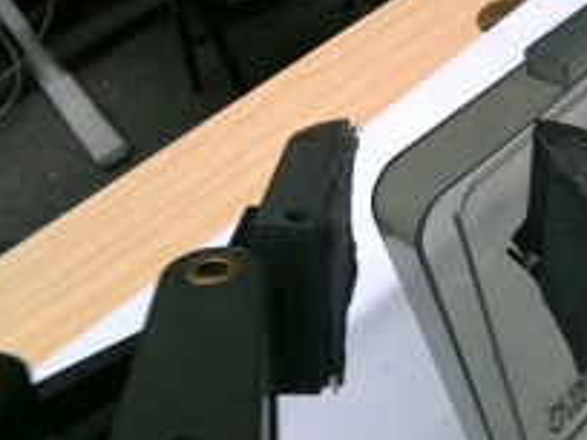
Is the distance from the camera to the surface at (122, 268) greater than the distance to the surface at (571, 142)? Yes
Check if the surface at (553, 1) is closer to camera than the surface at (70, 90). Yes
Is the surface at (53, 312) or is the surface at (323, 398) the farther one from the camera? surface at (53, 312)
Measure how far the surface at (553, 1) and the surface at (323, 398) are from each other. Give it in cm. Digits only. 26.7
What's the distance from my viewpoint to the surface at (64, 90)? Give it in cm. Digits only. 153.0
In three-dimensional space, how far apart are the surface at (122, 268) and the surface at (70, 90)? Give it in cm. Digits only. 129.5
Estimate the real-world distance between the surface at (571, 142) and the surface at (53, 312). Give it in cm. Digits only. 29.8
